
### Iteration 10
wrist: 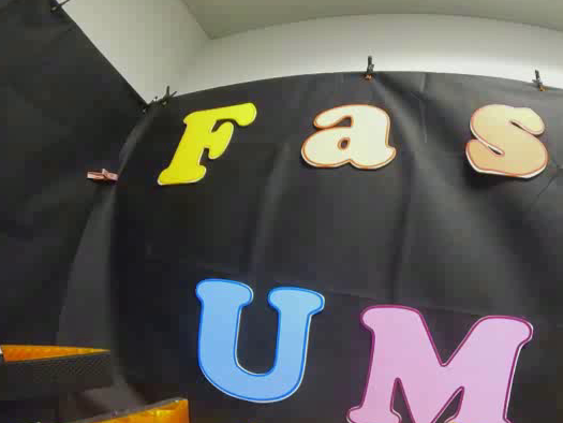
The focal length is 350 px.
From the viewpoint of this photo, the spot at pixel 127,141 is 1072 millimetres away.
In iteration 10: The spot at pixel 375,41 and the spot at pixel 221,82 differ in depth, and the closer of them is the spot at pixel 375,41.

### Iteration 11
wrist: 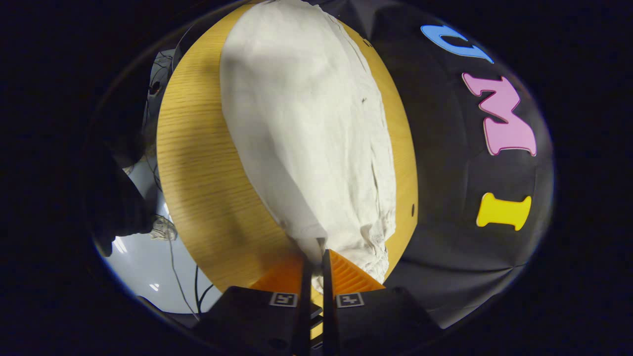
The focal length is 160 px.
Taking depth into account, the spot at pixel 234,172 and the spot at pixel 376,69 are 584 millimetres apart.

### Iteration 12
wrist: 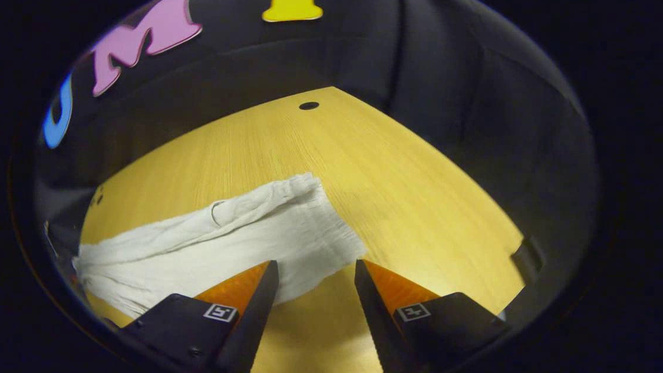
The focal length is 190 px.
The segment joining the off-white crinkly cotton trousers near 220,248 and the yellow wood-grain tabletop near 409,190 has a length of 265 millimetres.
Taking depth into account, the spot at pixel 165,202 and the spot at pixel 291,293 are 317 millimetres apart.
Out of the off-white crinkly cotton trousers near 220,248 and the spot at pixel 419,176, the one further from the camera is the spot at pixel 419,176.
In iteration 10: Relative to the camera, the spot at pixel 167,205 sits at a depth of 906 millimetres.
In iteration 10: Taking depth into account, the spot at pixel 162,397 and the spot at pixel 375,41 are 1553 millimetres apart.
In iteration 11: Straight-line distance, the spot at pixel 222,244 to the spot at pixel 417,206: 744 millimetres.
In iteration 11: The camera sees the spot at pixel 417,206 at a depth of 610 millimetres.
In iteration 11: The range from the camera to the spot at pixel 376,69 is 384 millimetres.
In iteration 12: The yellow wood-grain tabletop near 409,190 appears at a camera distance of 247 millimetres.
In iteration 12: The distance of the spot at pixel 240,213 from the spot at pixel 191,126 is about 439 millimetres.
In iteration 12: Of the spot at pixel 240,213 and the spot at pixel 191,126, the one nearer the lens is the spot at pixel 240,213.
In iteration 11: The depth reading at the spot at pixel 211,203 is 88 millimetres.
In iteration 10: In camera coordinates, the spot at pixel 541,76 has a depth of 762 millimetres.
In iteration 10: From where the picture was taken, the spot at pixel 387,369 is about 555 millimetres away.
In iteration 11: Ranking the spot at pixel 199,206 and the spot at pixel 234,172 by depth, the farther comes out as the spot at pixel 234,172.
